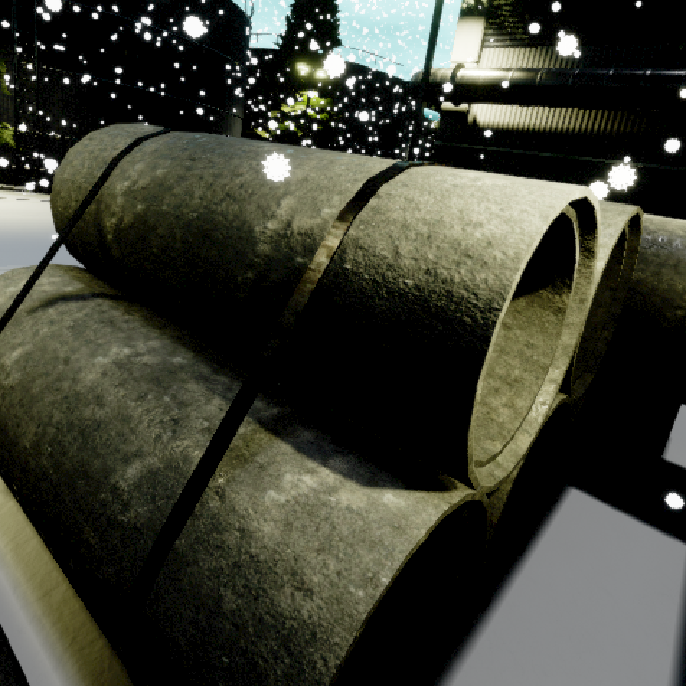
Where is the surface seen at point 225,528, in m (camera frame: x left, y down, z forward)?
(0.61, 0.96, 2.59)

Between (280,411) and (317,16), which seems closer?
(280,411)

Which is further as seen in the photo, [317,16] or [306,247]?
[317,16]

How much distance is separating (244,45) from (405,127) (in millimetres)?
16789

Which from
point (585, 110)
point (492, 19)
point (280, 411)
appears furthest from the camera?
point (492, 19)

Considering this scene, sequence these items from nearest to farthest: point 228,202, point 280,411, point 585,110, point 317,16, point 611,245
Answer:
point 280,411 → point 228,202 → point 611,245 → point 585,110 → point 317,16

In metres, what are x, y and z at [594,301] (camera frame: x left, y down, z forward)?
(-3.08, -0.51, 5.42)

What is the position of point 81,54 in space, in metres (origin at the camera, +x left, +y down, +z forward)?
(12.80, -14.26, 22.25)

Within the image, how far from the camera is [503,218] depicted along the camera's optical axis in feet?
7.80

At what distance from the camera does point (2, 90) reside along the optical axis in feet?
73.0

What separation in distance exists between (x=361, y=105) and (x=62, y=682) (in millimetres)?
40358

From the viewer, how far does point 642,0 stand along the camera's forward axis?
35.0 feet

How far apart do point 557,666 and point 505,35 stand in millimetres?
15448

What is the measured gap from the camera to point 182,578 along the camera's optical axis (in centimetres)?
256

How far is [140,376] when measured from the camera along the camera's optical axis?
359cm

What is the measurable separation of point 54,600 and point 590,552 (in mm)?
5144

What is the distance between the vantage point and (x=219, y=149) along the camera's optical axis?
4.10m

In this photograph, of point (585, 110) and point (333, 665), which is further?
point (585, 110)

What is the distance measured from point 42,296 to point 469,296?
445 centimetres

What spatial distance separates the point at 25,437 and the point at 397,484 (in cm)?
290

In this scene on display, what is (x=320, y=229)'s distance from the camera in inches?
116

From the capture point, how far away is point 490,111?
45.1 ft

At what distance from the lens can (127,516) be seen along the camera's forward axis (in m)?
2.91
